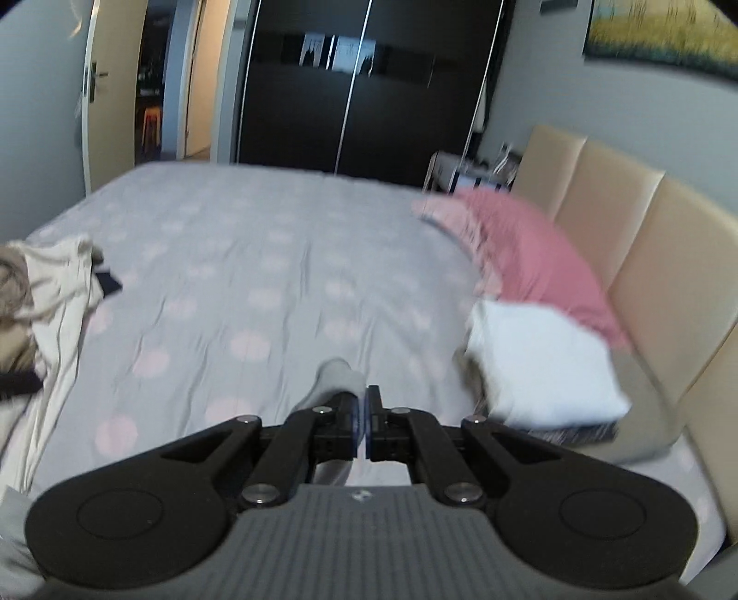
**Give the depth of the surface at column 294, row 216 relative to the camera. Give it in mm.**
About 1082 mm.

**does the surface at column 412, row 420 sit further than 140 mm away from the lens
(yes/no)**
No.

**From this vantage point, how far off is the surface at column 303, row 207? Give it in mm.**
About 1154 mm.

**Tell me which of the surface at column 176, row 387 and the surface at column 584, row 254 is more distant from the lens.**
The surface at column 584, row 254.

